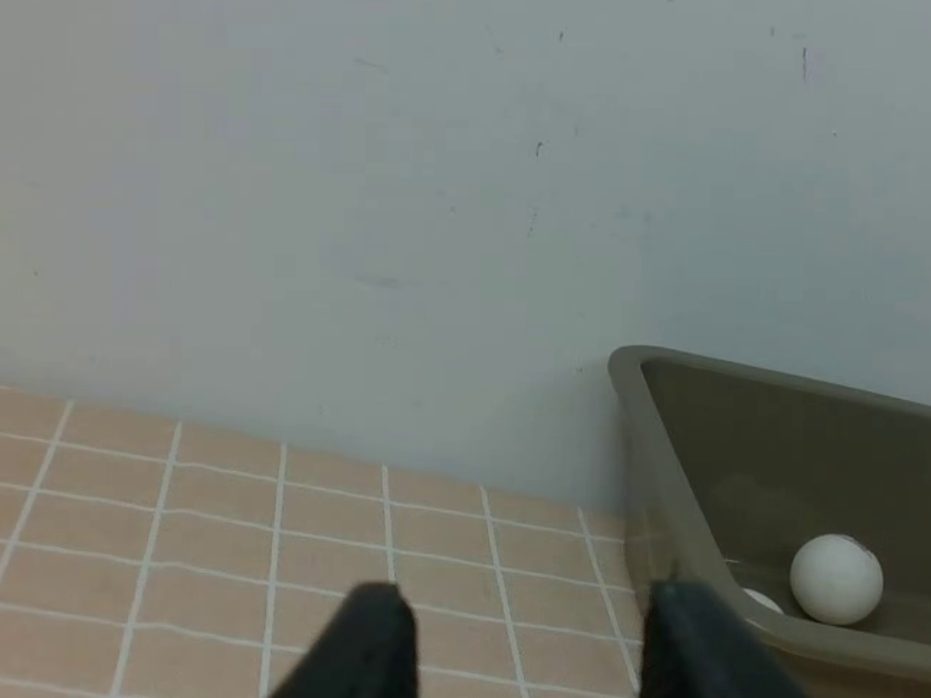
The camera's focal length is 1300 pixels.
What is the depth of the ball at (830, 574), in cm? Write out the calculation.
Real size ≈ 4.0 cm
Edges: (802, 546), (869, 613)
Size in pixels = sqrt((869 - 802)^2 + (613 - 546)^2) = 95 px
Distance = focal length * real size / size in pixels = 1300 * 4.0 / 95 = 54.7 cm
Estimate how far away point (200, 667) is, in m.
0.45
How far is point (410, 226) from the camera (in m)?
0.58
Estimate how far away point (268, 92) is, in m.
0.55
